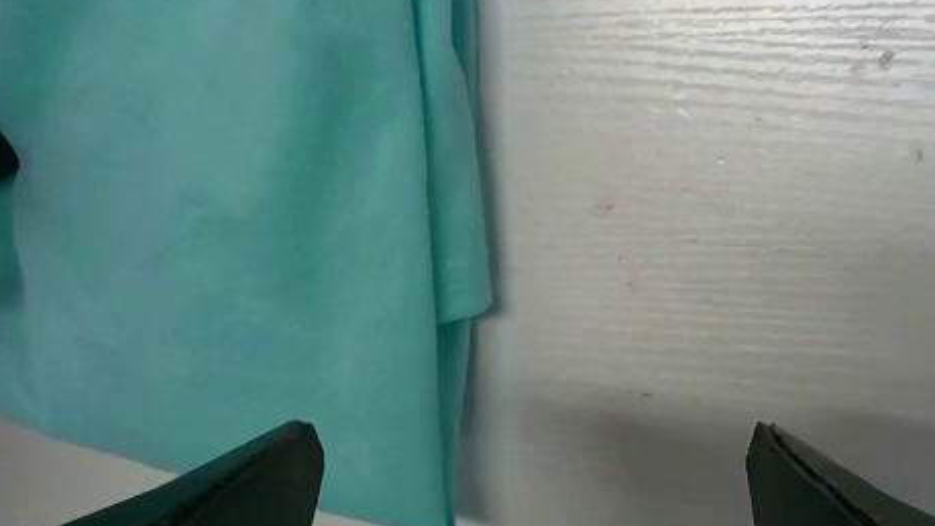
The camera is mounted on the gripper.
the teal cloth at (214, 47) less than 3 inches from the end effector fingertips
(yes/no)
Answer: no
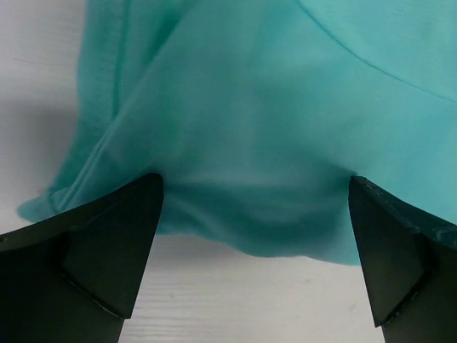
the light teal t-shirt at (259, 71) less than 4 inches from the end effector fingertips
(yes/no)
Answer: yes
